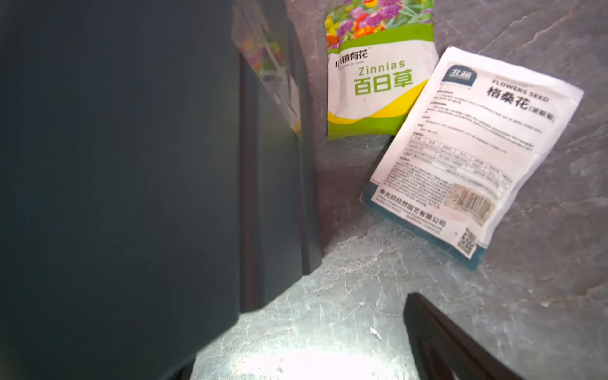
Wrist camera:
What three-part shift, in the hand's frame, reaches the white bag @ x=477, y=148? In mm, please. 151 millimeters to the right, 34 millimeters up and 116 millimeters forward from the fingertips.
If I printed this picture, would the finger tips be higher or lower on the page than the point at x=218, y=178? In the picture, the finger tips appear lower than the point at x=218, y=178.
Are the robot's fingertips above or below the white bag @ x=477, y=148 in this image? The robot's fingertips appear below the white bag @ x=477, y=148 in the image.
